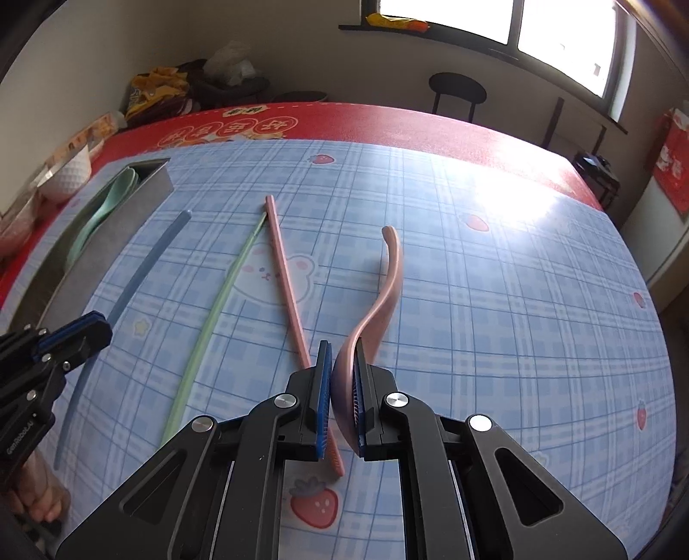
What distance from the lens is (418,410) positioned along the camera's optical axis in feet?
0.24

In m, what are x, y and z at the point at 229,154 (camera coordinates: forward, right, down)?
(0.300, -0.145, -0.174)

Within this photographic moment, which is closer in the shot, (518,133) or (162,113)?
(162,113)

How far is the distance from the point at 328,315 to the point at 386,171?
18.4cm

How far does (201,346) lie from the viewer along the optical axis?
14.9cm

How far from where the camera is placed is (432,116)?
1.326 ft

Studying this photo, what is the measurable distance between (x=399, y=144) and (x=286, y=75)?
1.00 meters

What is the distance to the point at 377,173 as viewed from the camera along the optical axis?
26.3cm

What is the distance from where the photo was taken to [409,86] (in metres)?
0.87

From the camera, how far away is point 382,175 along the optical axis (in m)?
0.26

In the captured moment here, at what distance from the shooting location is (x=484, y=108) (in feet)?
2.82

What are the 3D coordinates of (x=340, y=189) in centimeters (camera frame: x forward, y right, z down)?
(24.4, 0.1, -9.3)

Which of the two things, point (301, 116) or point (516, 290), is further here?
point (301, 116)

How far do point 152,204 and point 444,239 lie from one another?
11.66 inches

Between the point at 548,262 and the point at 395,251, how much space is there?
169mm

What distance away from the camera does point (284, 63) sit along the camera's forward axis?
33.47 inches

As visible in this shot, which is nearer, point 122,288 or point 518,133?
point 122,288

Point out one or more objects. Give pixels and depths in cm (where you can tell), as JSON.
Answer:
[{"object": "pink spoon", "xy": [392, 276], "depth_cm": 14.6}, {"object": "green chopstick", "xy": [215, 310], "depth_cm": 16.4}, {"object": "pink chopstick", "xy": [283, 280], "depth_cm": 17.4}, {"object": "red cloth", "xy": [388, 125], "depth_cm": 35.7}, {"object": "white bowl", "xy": [71, 172]}]
